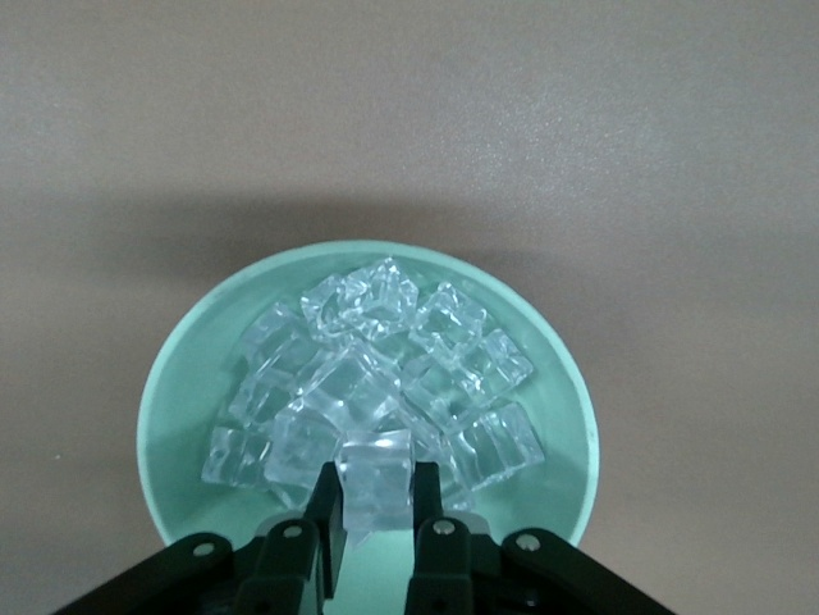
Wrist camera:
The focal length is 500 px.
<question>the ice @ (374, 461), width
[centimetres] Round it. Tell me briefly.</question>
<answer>The width across the ice @ (374, 461) works out to 2 cm.</answer>
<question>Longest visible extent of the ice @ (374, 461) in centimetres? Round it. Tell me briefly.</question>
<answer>From one end to the other, the ice @ (374, 461) is roughly 3 cm.</answer>
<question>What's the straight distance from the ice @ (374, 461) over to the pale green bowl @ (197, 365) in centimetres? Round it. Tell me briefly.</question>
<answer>A string stretched from the ice @ (374, 461) to the pale green bowl @ (197, 365) would measure 6 cm.</answer>
